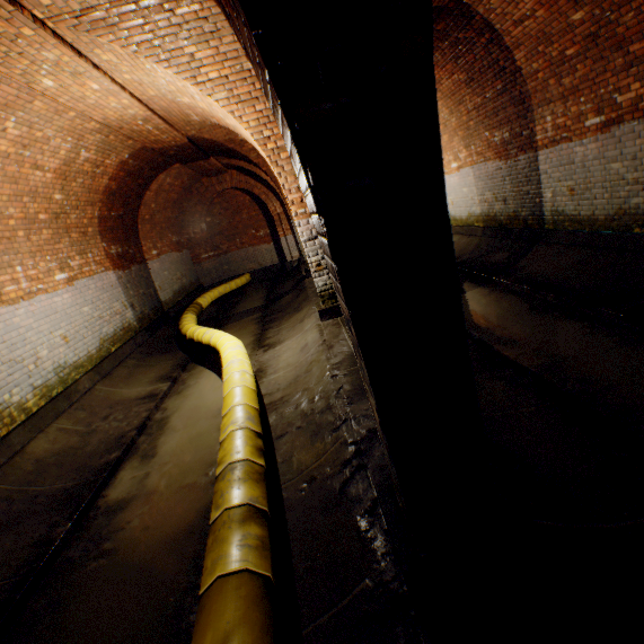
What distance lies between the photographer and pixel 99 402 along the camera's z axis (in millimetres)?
6391

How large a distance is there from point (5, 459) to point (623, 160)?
960 centimetres

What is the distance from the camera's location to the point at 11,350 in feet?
18.0

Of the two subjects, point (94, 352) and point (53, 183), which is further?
point (94, 352)

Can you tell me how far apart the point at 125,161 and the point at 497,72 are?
8.25 meters

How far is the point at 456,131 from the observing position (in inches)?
367

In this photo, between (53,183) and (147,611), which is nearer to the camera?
(147,611)

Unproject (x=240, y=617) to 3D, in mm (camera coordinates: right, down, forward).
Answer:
(-376, 1379, 1766)

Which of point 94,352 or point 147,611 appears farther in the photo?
point 94,352

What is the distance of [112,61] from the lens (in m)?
4.47

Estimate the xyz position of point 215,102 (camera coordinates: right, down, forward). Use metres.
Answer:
(-1.47, -3.06, 4.94)

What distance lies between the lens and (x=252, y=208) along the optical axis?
15.8 m

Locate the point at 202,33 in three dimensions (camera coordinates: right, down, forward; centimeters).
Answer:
(-140, -339, 414)

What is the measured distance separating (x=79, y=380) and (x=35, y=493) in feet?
8.45

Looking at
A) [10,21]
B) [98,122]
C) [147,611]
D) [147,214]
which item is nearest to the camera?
[147,611]

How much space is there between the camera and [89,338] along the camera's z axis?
7.35 m

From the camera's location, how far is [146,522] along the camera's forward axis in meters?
3.68

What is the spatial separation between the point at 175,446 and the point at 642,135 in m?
7.73

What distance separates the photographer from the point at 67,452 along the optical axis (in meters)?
5.10

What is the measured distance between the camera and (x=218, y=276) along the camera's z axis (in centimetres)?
1623

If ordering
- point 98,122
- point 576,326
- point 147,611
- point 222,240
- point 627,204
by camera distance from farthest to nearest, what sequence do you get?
1. point 222,240
2. point 98,122
3. point 627,204
4. point 576,326
5. point 147,611

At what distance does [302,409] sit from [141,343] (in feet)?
21.1

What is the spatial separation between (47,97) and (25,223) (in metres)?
2.22
